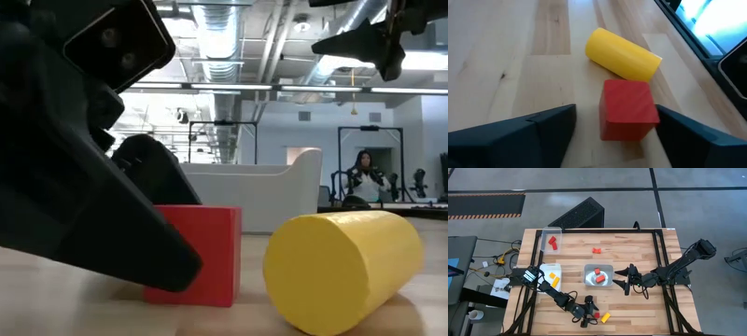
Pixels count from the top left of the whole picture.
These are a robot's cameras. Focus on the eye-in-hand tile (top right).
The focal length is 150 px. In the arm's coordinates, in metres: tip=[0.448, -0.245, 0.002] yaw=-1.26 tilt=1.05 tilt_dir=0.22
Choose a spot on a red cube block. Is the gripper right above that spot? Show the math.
Red cube block: at (628, 109)
Where the gripper would land: (612, 111)
Offset right in the image ≈ 0.002 m
Offset up in the image ≈ -0.012 m
Image right, in the arm's axes = (cos(yaw), sin(yaw)) = (cos(-1.26), sin(-1.26)) = (0.306, -0.952)
Image up, in the arm's axes = (-sin(yaw), cos(yaw)) = (0.952, 0.306)
Move = offset right × image right + offset up × image up = 0.002 × (0.306, -0.952) + (-0.012) × (0.952, 0.306) = (-0.011, -0.006) m
Goal = tip + move = (0.448, -0.245) + (-0.011, -0.006) = (0.437, -0.251) m
Distance to move = √((-0.011)² + (-0.006)²) = 0.013 m
Lined up (within 0.02 m)? 0.013 < 0.02, so yes
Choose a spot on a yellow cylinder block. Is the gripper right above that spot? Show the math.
Yellow cylinder block: at (622, 55)
Where the gripper would land: (612, 111)
Offset right in the image ≈ 0.004 m
Offset up in the image ≈ 0.039 m
Image right, in the arm's axes = (cos(yaw), sin(yaw)) = (cos(-1.26), sin(-1.26)) = (0.306, -0.952)
Image up, in the arm's axes = (-sin(yaw), cos(yaw)) = (0.952, 0.306)
Move = offset right × image right + offset up × image up = 0.004 × (0.306, -0.952) + 0.039 × (0.952, 0.306) = (0.038, 0.008) m
Goal = tip + move = (0.448, -0.245) + (0.038, 0.008) = (0.486, -0.237) m
Distance to move = √(0.038² + 0.008²) = 0.039 m
Lined up (within 0.02 m)? 0.039 ≥ 0.02, so no
